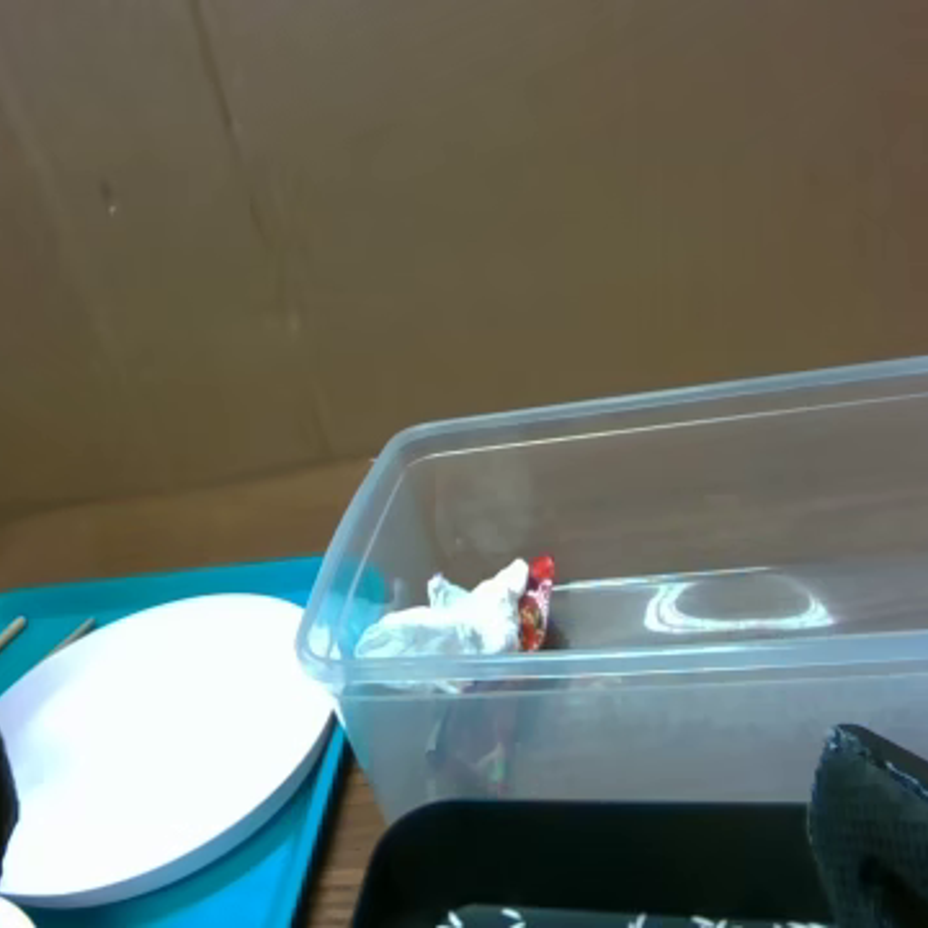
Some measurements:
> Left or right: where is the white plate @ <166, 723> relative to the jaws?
Left.
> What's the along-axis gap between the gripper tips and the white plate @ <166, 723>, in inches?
9.6 inches.
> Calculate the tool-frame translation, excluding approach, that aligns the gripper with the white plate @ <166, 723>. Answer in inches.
4.7 inches to the left, 8.4 inches down.
